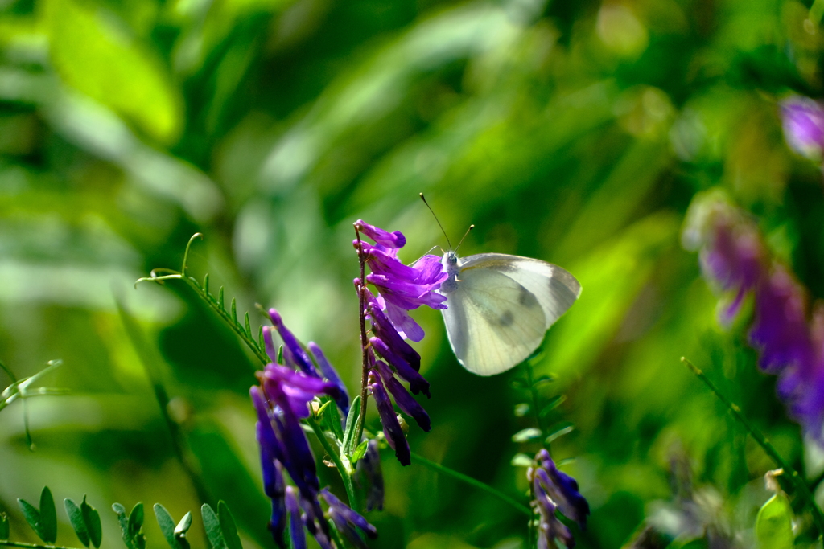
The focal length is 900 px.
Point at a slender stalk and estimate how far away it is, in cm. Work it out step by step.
Location: (364, 340)
Edge pixels: (356, 228), (358, 442)
Size in the image = sqrt((358 - 356)^2 + (442 - 228)^2) = 214 px
Physical size ≈ 3.9 cm
Depth = focal length * physical size / size in the image = 900 * 3.9 / 214 = 16.4 cm
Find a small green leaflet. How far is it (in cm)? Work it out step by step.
Location: (42, 516)
Edge pixels: (43, 487), (49, 543)
Size in the image = sqrt((49 - 43)^2 + (543 - 487)^2) = 56 px
Physical size ≈ 1.0 cm
Depth = focal length * physical size / size in the image = 900 * 1.0 / 56 = 16.1 cm
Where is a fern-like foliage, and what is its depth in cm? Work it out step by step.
Location: (213, 302)
Edge pixels: (152, 269), (268, 358)
Size in the image = sqrt((268 - 152)^2 + (358 - 269)^2) = 146 px
Physical size ≈ 2.6 cm
Depth = focal length * physical size / size in the image = 900 * 2.6 / 146 = 16.0 cm
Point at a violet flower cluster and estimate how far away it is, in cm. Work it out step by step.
Location: (397, 329)
Edge pixels: (393, 232), (403, 465)
Size in the image = sqrt((403 - 393)^2 + (465 - 232)^2) = 233 px
Physical size ≈ 4.6 cm
Depth = focal length * physical size / size in the image = 900 * 4.6 / 233 = 17.8 cm
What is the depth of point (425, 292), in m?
0.19
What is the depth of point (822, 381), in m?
0.27
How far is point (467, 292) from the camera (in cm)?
23.8
